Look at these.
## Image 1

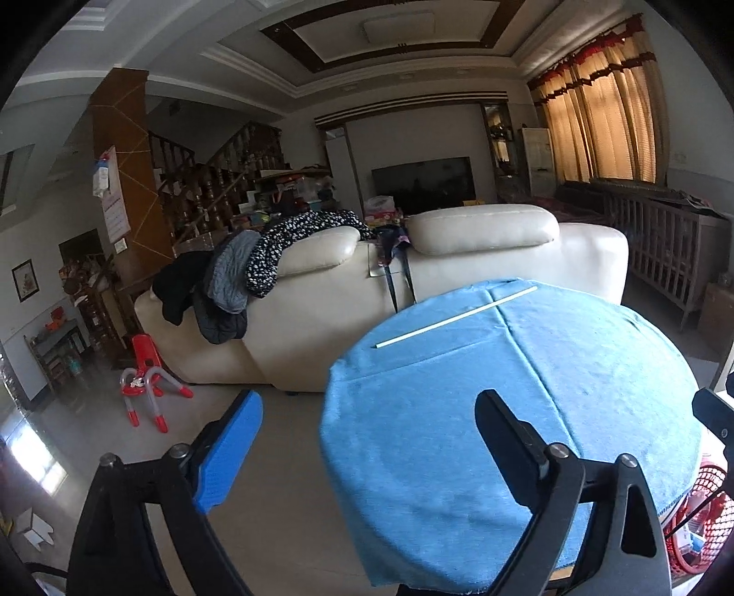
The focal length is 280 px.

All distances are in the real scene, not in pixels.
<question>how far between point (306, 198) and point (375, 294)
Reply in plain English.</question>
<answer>As the crow flies, point (306, 198) to point (375, 294) is 2.72m.</answer>
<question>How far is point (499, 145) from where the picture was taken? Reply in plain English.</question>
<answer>The range from the camera to point (499, 145) is 3.76m.</answer>
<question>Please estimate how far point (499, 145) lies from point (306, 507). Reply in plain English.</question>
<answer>Straight-line distance, point (499, 145) to point (306, 507): 5.27m.</answer>
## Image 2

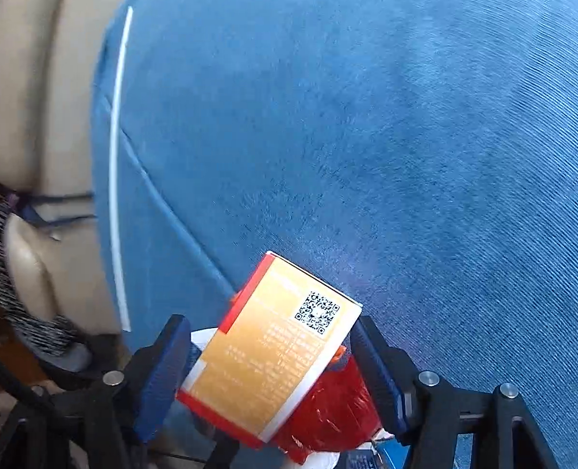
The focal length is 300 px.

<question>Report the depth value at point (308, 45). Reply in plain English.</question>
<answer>Along the camera's viewing axis, point (308, 45) is 0.15m out.</answer>
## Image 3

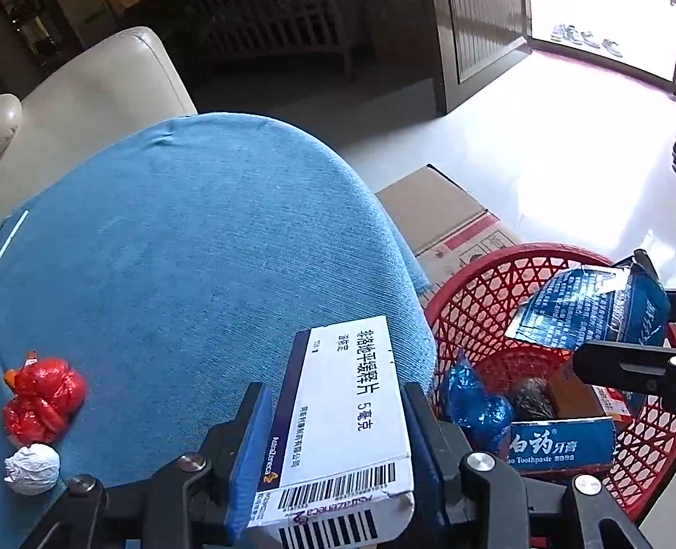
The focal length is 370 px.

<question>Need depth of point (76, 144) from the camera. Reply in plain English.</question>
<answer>From the lens, point (76, 144) is about 0.62m away.</answer>
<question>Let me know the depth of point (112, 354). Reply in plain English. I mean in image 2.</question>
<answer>From the lens, point (112, 354) is about 1.01m away.</answer>
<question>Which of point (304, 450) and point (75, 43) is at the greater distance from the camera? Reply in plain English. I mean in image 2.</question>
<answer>Ranking point (304, 450) and point (75, 43) by depth, the farther comes out as point (75, 43).</answer>
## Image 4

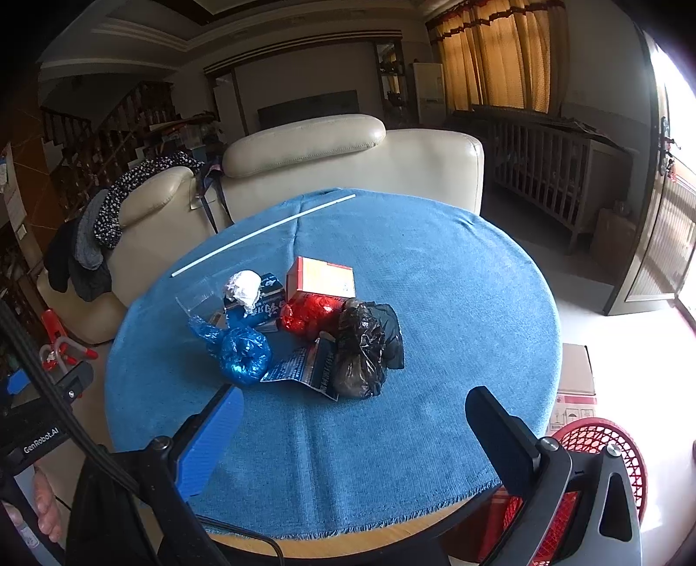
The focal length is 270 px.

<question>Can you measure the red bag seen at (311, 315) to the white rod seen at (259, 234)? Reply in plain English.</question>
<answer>The real-world distance between the red bag seen at (311, 315) and the white rod seen at (259, 234) is approximately 0.43m.</answer>
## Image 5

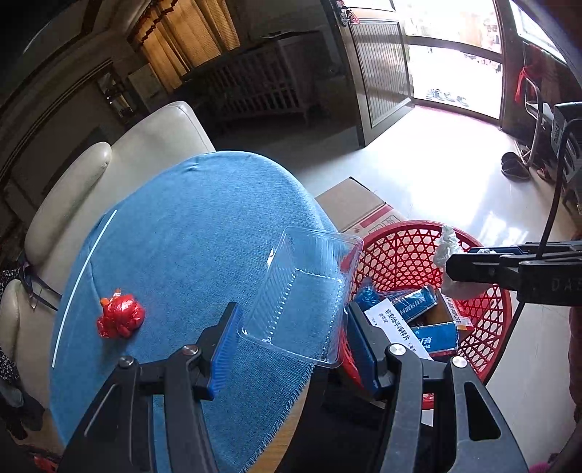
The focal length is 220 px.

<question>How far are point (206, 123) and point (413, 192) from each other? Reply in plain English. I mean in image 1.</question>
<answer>As the crow flies, point (206, 123) to point (413, 192) is 3.92m.</answer>
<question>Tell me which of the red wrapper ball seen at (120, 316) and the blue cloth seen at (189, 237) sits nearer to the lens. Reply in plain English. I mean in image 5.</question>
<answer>Comparing how far the red wrapper ball seen at (120, 316) and the blue cloth seen at (189, 237) are from the camera, the nearer is the red wrapper ball.</answer>
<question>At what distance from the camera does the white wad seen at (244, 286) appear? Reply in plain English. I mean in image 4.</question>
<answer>Looking through the camera, the white wad seen at (244, 286) is about 0.33m away.</answer>
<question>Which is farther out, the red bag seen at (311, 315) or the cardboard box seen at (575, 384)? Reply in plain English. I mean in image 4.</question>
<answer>Between the red bag seen at (311, 315) and the cardboard box seen at (575, 384), the one lying at greater depth is the cardboard box.</answer>
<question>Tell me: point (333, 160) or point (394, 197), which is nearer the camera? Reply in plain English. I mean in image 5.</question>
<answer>Of point (333, 160) and point (394, 197), the one in front from the camera's view is point (394, 197).</answer>
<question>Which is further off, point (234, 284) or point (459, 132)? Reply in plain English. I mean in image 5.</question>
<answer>Seen from the camera, of point (234, 284) and point (459, 132) the further one is point (459, 132).</answer>
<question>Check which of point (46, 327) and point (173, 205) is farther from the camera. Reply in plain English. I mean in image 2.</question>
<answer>Given point (46, 327) and point (173, 205), the farther one from the lens is point (46, 327).</answer>
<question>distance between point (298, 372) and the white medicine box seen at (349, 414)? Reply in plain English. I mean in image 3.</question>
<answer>Taking depth into account, point (298, 372) and the white medicine box seen at (349, 414) are 0.03m apart.</answer>
